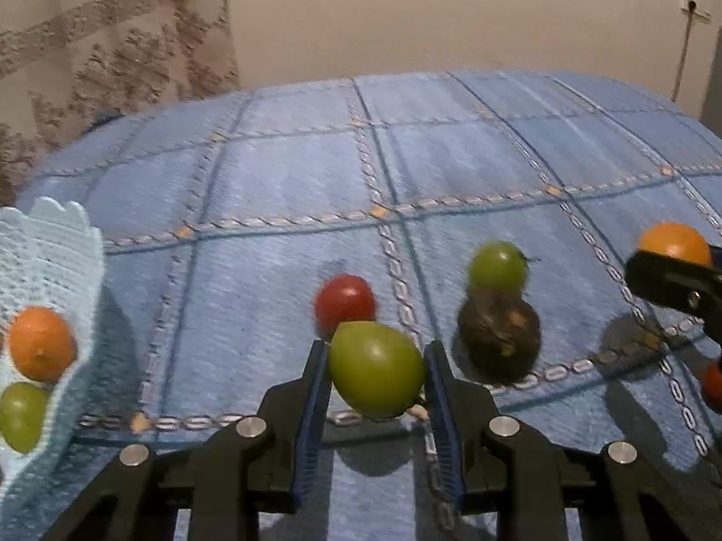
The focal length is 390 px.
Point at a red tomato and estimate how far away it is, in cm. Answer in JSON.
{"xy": [345, 298], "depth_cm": 17.0}
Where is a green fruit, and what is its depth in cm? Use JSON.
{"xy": [376, 369], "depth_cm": 10.6}
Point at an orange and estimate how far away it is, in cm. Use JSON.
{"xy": [674, 243], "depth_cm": 12.5}
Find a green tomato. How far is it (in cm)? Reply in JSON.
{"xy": [498, 266], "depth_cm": 17.9}
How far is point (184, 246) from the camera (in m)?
0.224
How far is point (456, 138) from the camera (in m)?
0.316
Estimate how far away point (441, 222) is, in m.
0.237
